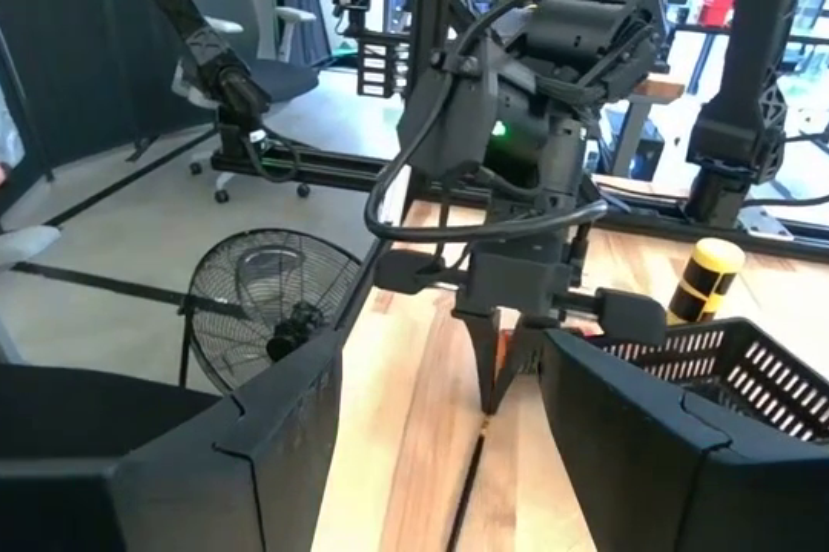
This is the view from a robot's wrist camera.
Left or right of the claw is the black basket @ (x=719, y=358)? Tell me briefly.
Right, as far as I can tell.
How far away along the pointing direction is the black basket @ (x=719, y=358) from the gripper fingertips? Report lengths in mm. Tell me briefly.
The black basket @ (x=719, y=358): 229 millimeters.
